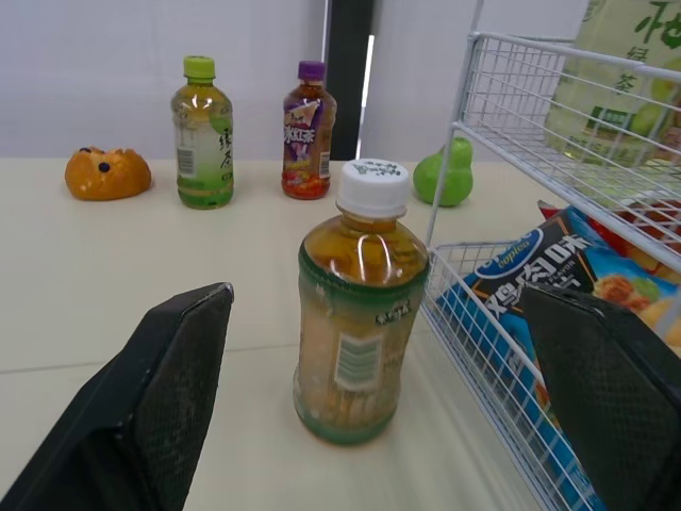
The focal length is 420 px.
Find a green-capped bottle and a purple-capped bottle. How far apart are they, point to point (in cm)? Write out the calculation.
Green-capped bottle: pixel (203, 132), depth ≈ 43.1 cm
Purple-capped bottle: pixel (306, 132), depth ≈ 47.6 cm
Offset across the image ≈ 10.4 cm
Depth offset = 47.6 − 43.1 = 4.5 cm
Distance = √(offset across the image² + depth offset²) = √(10.4² + 4.5²) = 11.3 cm
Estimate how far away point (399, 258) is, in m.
0.185
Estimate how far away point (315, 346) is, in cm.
20.7
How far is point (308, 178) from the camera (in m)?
0.504
